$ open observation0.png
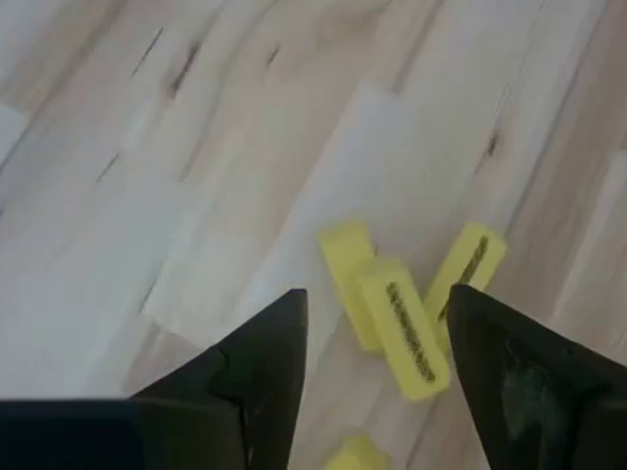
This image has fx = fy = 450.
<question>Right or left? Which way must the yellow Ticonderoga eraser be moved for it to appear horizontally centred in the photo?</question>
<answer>Left</answer>
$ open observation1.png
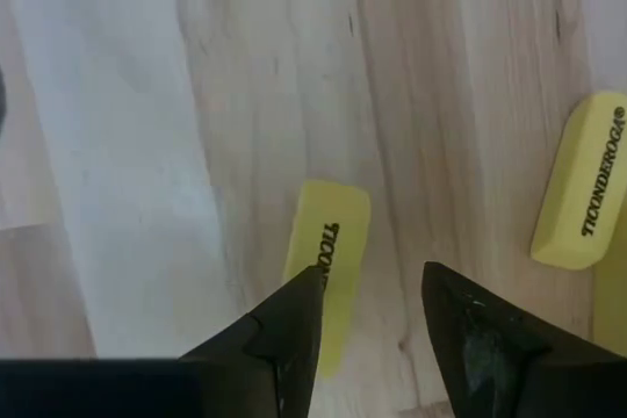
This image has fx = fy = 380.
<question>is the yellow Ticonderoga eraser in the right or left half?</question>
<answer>Right</answer>
